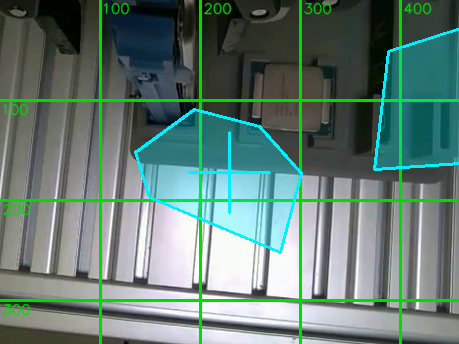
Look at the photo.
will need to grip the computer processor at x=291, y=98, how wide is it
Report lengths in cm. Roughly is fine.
5
